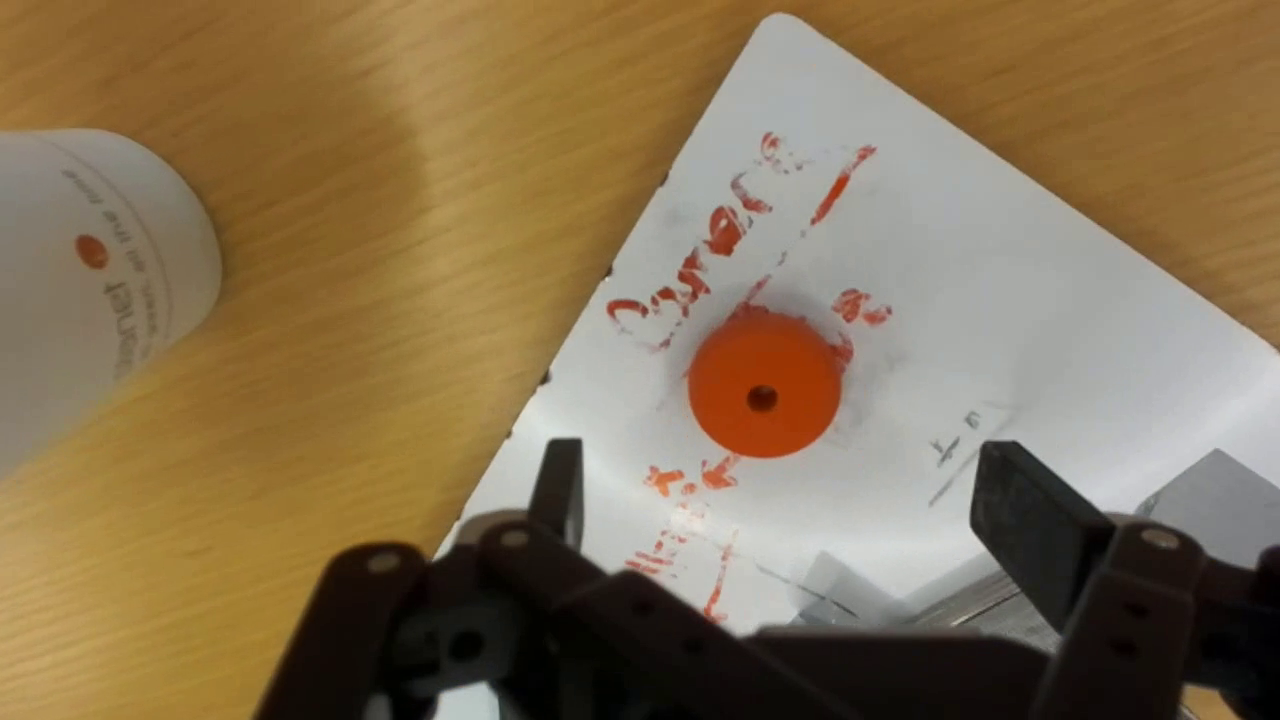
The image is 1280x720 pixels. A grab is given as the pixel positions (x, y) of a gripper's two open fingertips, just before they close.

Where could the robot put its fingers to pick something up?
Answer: [[646, 385], [884, 377]]

